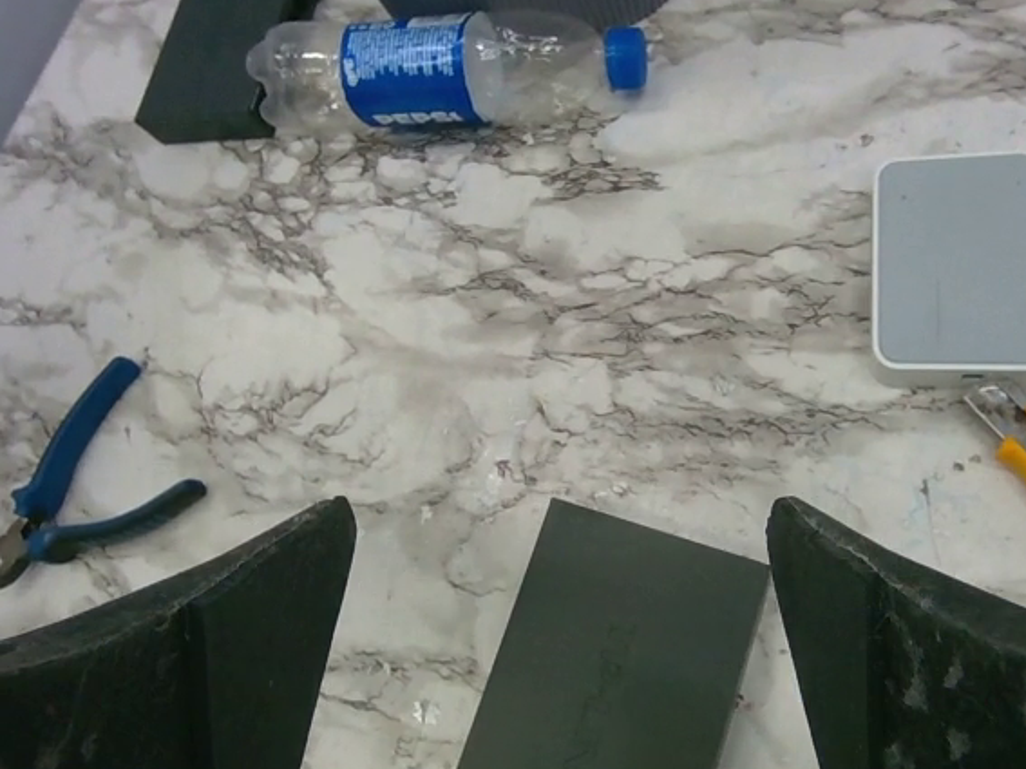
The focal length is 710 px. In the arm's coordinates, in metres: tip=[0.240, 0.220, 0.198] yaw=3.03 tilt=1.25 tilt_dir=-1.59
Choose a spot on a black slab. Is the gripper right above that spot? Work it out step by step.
Black slab: at (608, 692)
Going straight down, the gripper lands at: (683, 602)
Error right in the image ~ -0.032 m
Error up in the image ~ -0.034 m
Image right, in the arm's axes = (cos(yaw), sin(yaw)) = (cos(3.03), sin(3.03)) = (-0.994, 0.111)
Image up, in the arm's axes = (-sin(yaw), cos(yaw)) = (-0.111, -0.994)
Move = error right * image right + error up * image up = -0.032 * (-0.994, 0.111) + (-0.034) * (-0.111, -0.994) = (0.036, 0.030) m
Target = tip + move = (0.240, 0.220) + (0.036, 0.030) = (0.276, 0.250) m
Length of the move = sqrt(0.036**2 + 0.030**2) = 0.047 m
Lined up (within 0.02 m)? 0.047 >= 0.02, so no
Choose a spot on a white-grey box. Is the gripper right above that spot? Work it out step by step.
White-grey box: at (961, 261)
Going straight down, the gripper lands at: (683, 602)
Error right in the image ~ 0.129 m
Error up in the image ~ 0.135 m
Image right, in the arm's axes = (cos(yaw), sin(yaw)) = (cos(3.03), sin(3.03)) = (-0.994, 0.111)
Image up, in the arm's axes = (-sin(yaw), cos(yaw)) = (-0.111, -0.994)
Move = error right * image right + error up * image up = 0.129 * (-0.994, 0.111) + 0.135 * (-0.111, -0.994) = (-0.143, -0.120) m
Target = tip + move = (0.240, 0.220) + (-0.143, -0.120) = (0.097, 0.100) m
Length of the move = sqrt((-0.143)**2 + (-0.120)**2) = 0.187 m
Lined up (within 0.02 m)? 0.187 >= 0.02, so no
